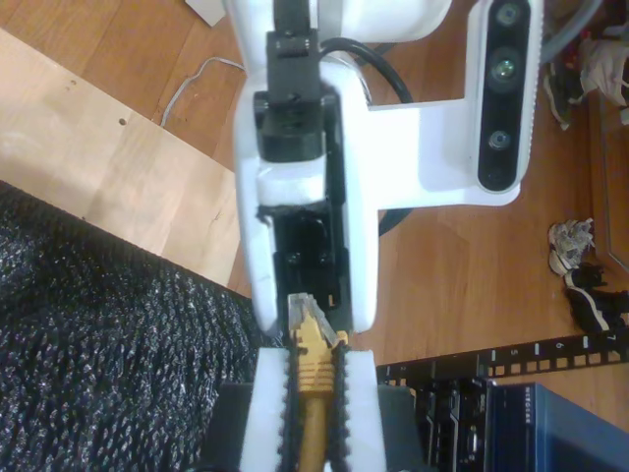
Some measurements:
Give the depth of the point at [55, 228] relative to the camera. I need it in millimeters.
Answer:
493mm
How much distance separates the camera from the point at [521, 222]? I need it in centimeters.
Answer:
286.0cm
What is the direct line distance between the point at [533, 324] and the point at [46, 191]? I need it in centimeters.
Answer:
247.5cm
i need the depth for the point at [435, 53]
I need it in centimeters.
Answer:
265.5cm
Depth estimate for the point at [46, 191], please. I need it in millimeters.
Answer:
602mm
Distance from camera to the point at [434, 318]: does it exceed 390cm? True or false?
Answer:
false
